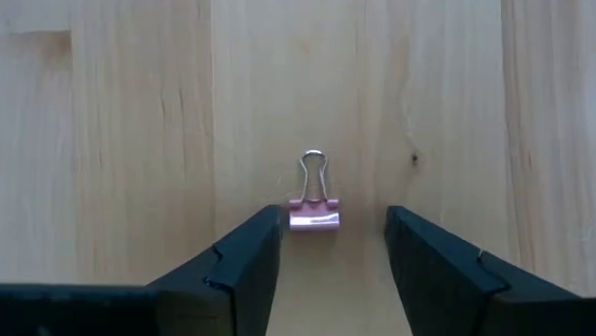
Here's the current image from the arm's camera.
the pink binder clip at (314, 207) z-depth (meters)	0.111
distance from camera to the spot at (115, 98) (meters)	0.115
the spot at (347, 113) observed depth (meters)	0.112
